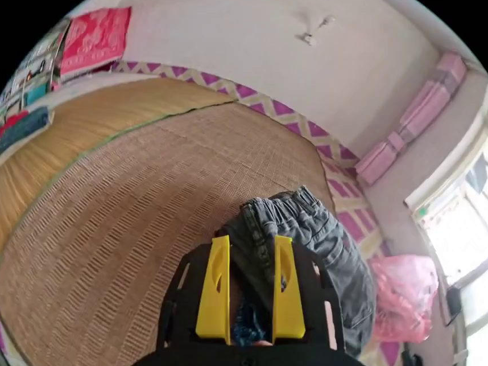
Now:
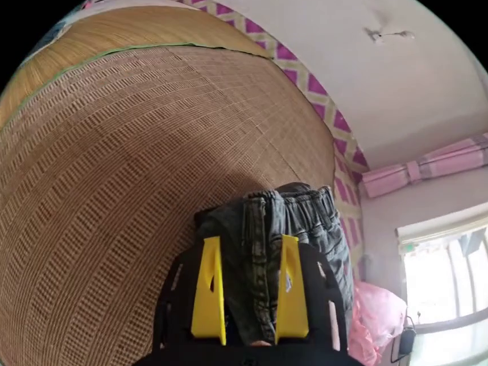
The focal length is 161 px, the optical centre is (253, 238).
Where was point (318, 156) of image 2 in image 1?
[305, 168]
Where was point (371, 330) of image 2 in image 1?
[407, 297]
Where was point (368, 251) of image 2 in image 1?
[386, 232]
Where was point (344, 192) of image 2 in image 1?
[342, 189]
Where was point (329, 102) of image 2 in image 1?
[299, 117]
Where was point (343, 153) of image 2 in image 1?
[331, 156]
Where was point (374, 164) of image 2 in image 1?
[361, 153]
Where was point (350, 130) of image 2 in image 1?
[327, 133]
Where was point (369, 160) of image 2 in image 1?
[356, 151]
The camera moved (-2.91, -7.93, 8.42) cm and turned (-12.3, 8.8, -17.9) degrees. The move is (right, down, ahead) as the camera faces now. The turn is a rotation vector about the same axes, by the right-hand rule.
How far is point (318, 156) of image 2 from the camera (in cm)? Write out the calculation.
In image 1: (305, 168)
Lens distortion: too large to triangulate
Estimated depth ≈ 89.7 cm
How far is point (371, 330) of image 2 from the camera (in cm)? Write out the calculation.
In image 1: (407, 297)
Lens distortion: too large to triangulate
Estimated depth ≈ 48.7 cm
